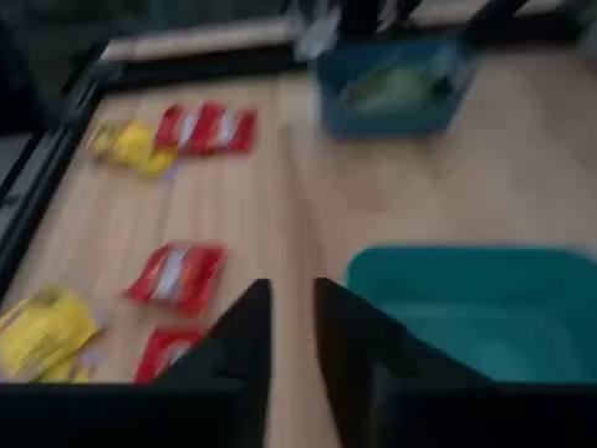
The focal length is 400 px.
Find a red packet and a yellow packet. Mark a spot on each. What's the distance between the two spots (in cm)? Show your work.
Red packet: at (174, 284), depth ≈ 30.6 cm
Yellow packet: at (41, 331), depth ≈ 29.7 cm
Offset across the image ≈ 10.3 cm
Depth offset = 30.6 − 29.7 = 0.9 cm
Straight-line distance = √(offset across the image² + depth offset²) = √(10.3² + 0.9²) = 10.3 cm
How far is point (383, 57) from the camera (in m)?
0.45
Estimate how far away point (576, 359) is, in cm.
24.5
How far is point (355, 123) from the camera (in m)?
0.41
